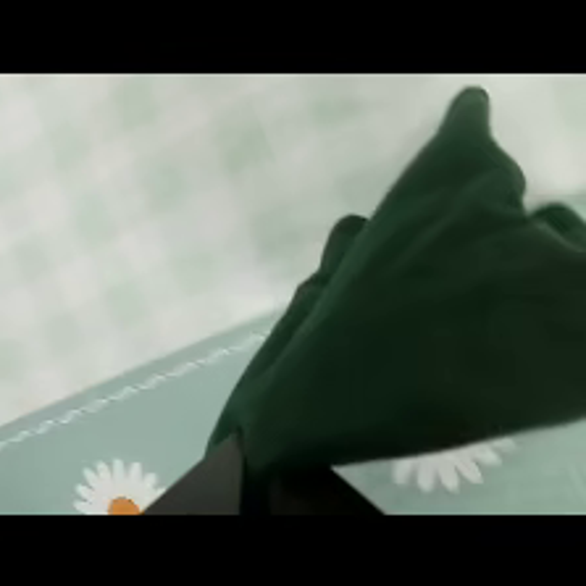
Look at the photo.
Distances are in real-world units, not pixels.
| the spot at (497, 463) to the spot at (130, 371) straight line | 13.3 inches |
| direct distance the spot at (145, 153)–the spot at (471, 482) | 15.5 inches |
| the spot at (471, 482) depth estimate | 19.2 inches |
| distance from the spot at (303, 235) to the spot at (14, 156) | 11.8 inches |
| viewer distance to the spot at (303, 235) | 20.1 inches |
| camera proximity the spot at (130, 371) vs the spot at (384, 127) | the spot at (384, 127) |
